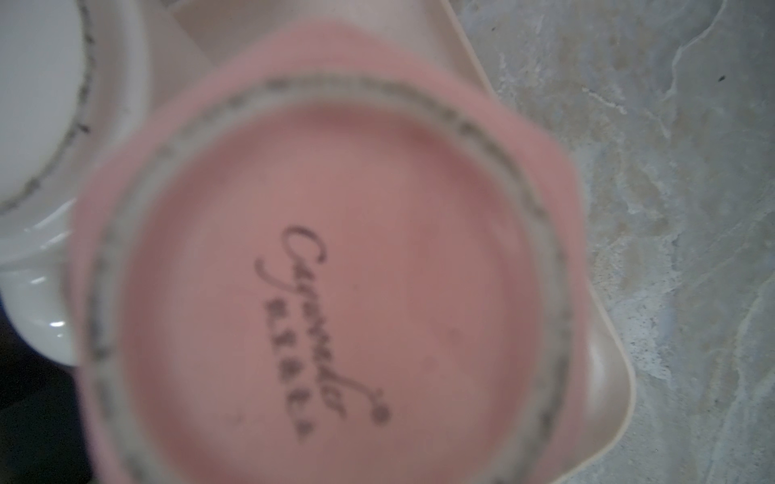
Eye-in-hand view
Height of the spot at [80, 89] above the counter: 8 cm.
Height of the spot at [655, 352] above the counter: 0 cm.
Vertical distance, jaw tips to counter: 5 cm.
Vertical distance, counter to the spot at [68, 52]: 8 cm.
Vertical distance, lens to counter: 14 cm.
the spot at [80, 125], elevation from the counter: 8 cm.
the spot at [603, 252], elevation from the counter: 0 cm.
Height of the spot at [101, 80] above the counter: 8 cm.
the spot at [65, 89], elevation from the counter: 8 cm.
